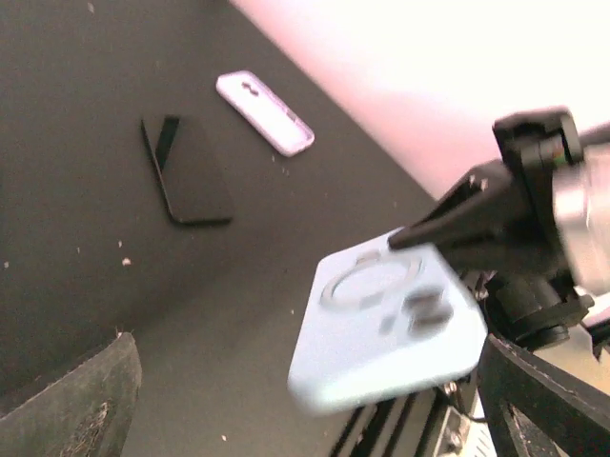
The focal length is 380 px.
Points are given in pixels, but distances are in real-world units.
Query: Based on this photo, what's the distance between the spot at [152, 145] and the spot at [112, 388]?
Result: The spot at [152, 145] and the spot at [112, 388] sit about 36.2 centimetres from each other.
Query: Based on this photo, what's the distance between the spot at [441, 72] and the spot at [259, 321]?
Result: The spot at [441, 72] and the spot at [259, 321] sit about 54.0 centimetres from each other.
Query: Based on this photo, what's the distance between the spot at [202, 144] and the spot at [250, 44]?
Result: The spot at [202, 144] and the spot at [250, 44] sit about 31.2 centimetres from each other.
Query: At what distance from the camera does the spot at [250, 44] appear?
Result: The spot at [250, 44] is at a depth of 65.3 centimetres.
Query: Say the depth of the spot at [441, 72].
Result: The spot at [441, 72] sits 64.3 centimetres from the camera.
